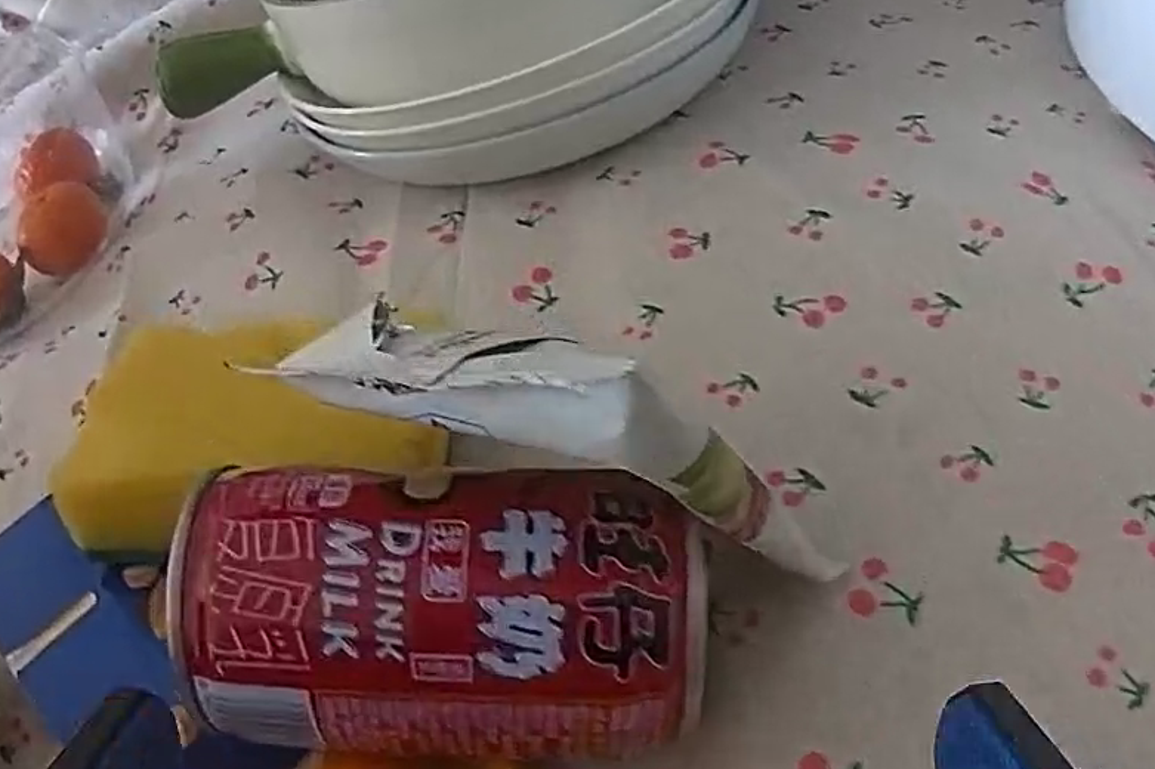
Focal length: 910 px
Prompt: Not the length, the width: how wide is the dented red drink can?
(a) 6.9 centimetres
(b) 4.7 centimetres
(c) 3.2 centimetres
(d) 10.1 centimetres
Response: (b) 4.7 centimetres

